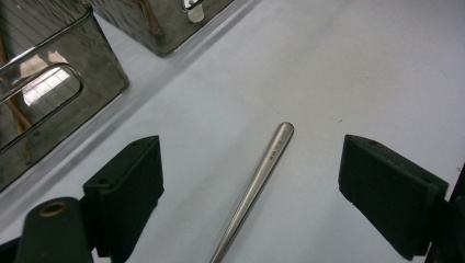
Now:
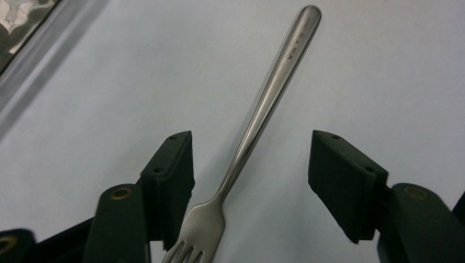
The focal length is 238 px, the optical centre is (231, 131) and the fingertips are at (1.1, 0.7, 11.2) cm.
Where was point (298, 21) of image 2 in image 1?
[277, 132]
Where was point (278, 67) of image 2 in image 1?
[261, 165]
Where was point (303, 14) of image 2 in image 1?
[281, 128]
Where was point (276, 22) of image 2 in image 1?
[261, 132]
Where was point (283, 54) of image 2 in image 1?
[265, 155]
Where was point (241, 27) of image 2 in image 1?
[235, 133]
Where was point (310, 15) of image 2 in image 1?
[286, 129]
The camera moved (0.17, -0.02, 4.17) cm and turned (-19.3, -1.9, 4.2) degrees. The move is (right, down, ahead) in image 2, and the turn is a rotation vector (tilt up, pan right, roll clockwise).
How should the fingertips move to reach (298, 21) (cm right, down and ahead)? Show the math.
Same point in image 1: (277, 132)
Lens distortion: small, but the point shifts too little to triangulate reliably
Depth by eye ≈ 14.4 cm
Right of the camera = (x - centre x) * depth / focal length = (298 - 231) * 14.4 / 238 = 4.1 cm
Down from the camera = (y - centre y) * depth / focal length = (21 - 131) * 14.4 / 238 = -6.7 cm
From the fingertips = (right, down, depth) - fingertips = (4.1, -6.7, 14.4) - (1.1, 0.7, 11.2) = (3.0, -7.4, 3.2) cm
If I closed now, would that point be between the fingertips? no
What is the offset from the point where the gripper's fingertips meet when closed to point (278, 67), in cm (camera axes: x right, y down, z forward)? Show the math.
Same point in image 1: (261, 165)
Lens distortion: small
Corrected for the turn = (261, 165) rotated by (19.3, 1.9, -4.2) degrees = (269, 81)
Disparity in y = 81 - 67 = 14 px
Pixels from centre = 81 - 131 = -50 px
Depth = (focal length * move down - pixels from centre * move ahead) / disparity = (238 * (-0.02) - (-50) * 4.17) / 14 = (-4.76 - (-208.5)) / 14 = 203.74 / 14 = 14.6 cm
Right of the camera = (x - centre x) * depth / focal length = (278 - 231) * 14.6 / 238 = 2.9 cm
Down from the camera = (y - centre y) * depth / focal length = (67 - 131) * 14.6 / 238 = -3.9 cm
From the fingertips = (right, down, depth) - fingertips = (2.9, -3.9, 14.6) - (1.1, 0.7, 11.2) = (1.8, -4.6, 3.4) cm
If I closed now, would that point be between the fingertips? no
